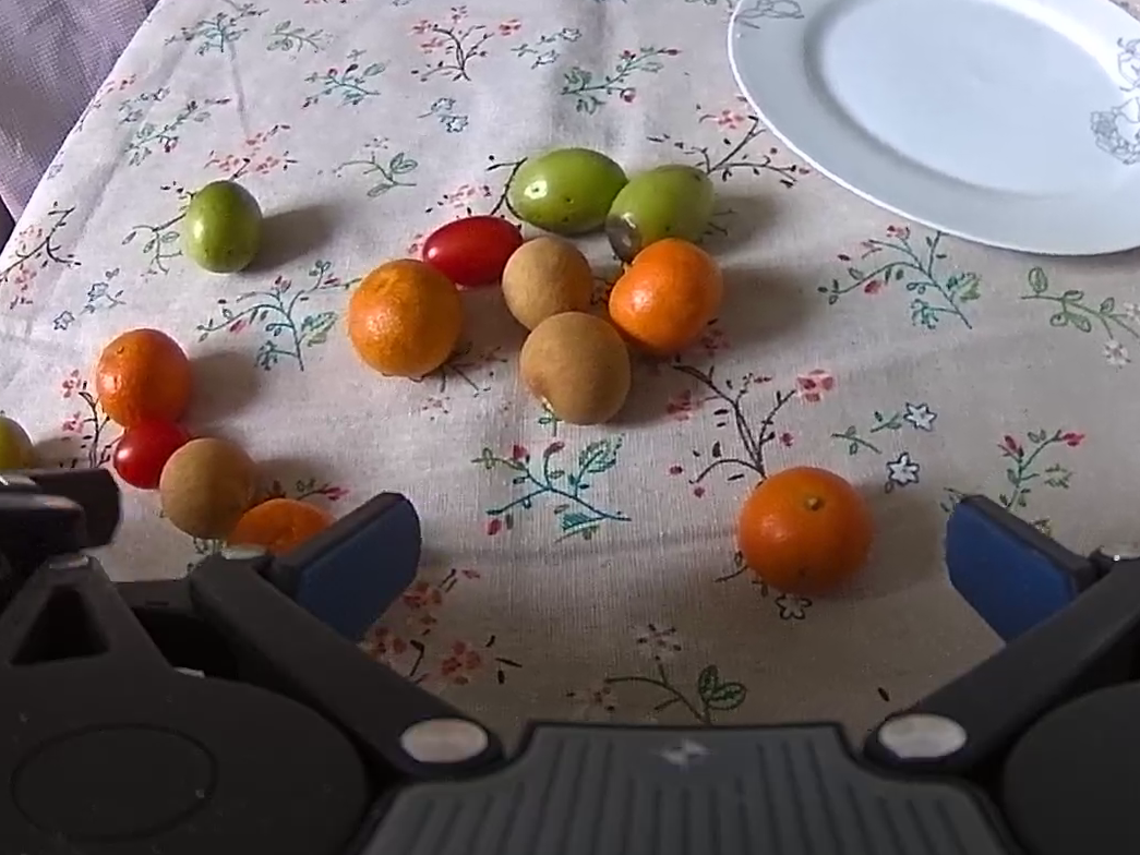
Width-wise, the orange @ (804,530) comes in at 2.9cm.
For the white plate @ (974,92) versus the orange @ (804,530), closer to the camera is the orange.
